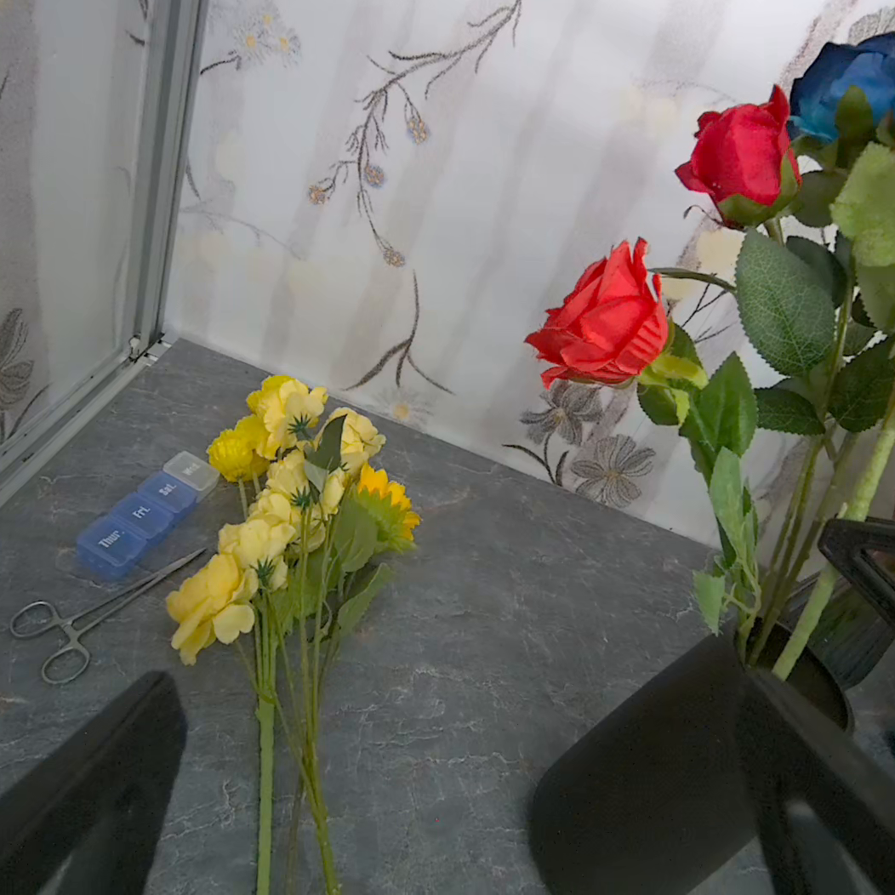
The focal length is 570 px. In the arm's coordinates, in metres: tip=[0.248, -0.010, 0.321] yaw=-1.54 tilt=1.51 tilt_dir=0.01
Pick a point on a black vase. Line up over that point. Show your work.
Black vase: at (638, 812)
Spot straight below the gripper: below the image
Gap right in the image ≈ 0.197 m
Gap up in the image ≈ 0.101 m
Image right, in the arm's axes = (cos(yaw), sin(yaw)) = (cos(-1.54), sin(-1.54)) = (0.031, -1.000)
Image up, in the arm's axes = (-sin(yaw), cos(yaw)) = (1.000, 0.031)
Move = gap right × image right + gap up × image up = 0.197 × (0.031, -1.000) + 0.101 × (1.000, 0.031) = (0.107, -0.194) m
New position = tip + move = (0.248, -0.010) + (0.107, -0.194) = (0.355, -0.204) m
Distance to move = √(0.107² + (-0.194)²) = 0.222 m
Lined up before the move (within 0.02 m)? 0.222 ≥ 0.02, so no
